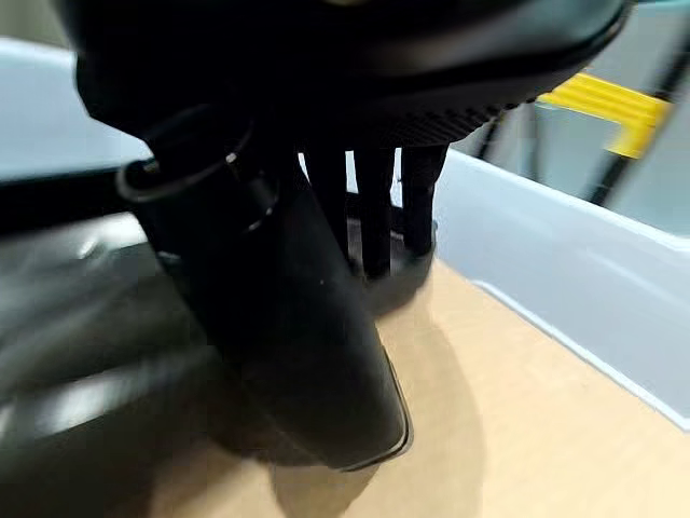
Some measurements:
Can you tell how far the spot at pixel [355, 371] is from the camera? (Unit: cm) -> 8.8 cm
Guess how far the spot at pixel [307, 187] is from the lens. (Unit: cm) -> 7.5 cm
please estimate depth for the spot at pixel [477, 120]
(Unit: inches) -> 3.1 in
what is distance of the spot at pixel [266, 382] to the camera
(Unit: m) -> 0.080 m
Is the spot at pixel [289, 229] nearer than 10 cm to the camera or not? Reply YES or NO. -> YES
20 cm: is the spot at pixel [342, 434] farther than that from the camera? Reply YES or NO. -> NO
